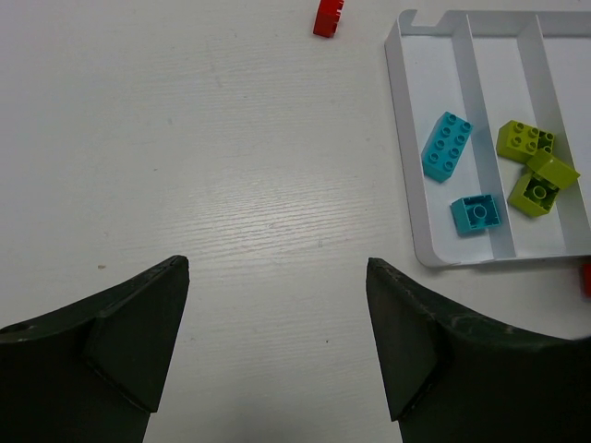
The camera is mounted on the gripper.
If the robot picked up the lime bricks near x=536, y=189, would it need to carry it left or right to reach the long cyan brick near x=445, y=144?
left
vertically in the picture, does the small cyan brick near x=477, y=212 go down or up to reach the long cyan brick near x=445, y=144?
up
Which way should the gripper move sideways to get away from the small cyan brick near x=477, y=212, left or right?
left
